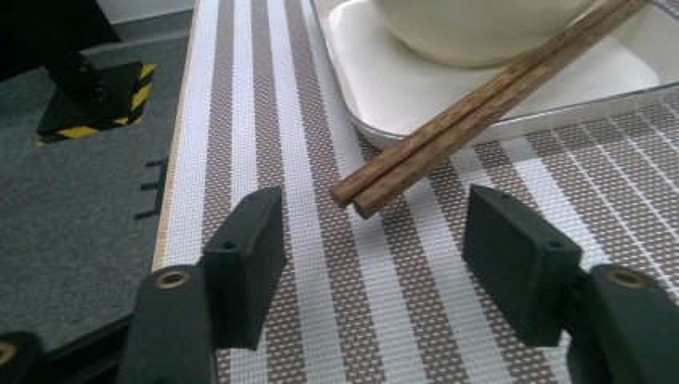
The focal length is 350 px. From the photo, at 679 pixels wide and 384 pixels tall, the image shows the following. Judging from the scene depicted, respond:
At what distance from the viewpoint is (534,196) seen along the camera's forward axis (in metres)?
0.131

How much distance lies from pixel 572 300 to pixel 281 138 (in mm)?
128

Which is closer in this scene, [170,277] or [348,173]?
[170,277]

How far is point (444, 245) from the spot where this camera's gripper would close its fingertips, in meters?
0.031

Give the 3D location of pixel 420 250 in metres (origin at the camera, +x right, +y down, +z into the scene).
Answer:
(0.028, 0.021, 0.123)

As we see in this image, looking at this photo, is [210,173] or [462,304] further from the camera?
[210,173]

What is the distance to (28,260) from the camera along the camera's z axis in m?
0.849

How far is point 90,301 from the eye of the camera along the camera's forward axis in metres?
0.770

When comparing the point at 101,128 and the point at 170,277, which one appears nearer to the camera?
the point at 170,277

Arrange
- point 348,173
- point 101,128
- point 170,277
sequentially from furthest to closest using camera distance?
point 101,128, point 348,173, point 170,277

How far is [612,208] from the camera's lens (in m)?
0.125

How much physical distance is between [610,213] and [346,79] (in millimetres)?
126

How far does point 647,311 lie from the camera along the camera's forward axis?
0.055 metres

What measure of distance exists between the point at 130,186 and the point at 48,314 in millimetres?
349

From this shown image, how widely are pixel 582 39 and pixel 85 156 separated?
124.3cm

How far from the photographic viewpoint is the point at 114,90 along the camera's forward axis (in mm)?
1188

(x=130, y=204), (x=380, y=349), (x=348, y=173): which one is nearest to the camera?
(x=380, y=349)

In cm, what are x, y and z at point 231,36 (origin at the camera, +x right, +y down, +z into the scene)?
(-6.9, -9.9, 21.8)

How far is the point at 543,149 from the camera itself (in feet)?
0.471

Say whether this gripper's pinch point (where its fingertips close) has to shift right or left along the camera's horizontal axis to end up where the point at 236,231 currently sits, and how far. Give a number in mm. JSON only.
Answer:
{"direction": "left", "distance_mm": 32}

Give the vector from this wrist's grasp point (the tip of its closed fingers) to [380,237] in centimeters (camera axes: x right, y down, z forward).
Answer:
(0.5, 0.9, 1.4)

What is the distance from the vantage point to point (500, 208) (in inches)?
3.25

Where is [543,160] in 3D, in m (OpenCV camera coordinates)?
(0.082, -0.013, 0.140)

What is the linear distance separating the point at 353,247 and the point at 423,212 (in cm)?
3.0

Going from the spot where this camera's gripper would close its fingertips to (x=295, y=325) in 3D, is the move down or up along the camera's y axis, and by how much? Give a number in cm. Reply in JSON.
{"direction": "down", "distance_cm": 3.6}

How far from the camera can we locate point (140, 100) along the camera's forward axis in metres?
1.166

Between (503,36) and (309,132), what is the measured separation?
0.299 feet
